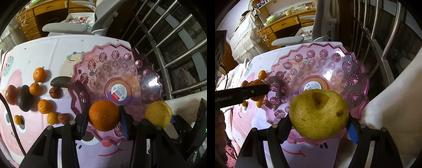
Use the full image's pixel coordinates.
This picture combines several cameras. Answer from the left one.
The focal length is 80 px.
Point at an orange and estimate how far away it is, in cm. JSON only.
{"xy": [104, 115], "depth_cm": 9.0}
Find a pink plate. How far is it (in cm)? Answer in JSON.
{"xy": [116, 72], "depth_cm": 25.4}
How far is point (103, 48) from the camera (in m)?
0.203
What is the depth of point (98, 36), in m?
0.291
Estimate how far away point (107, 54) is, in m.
0.218
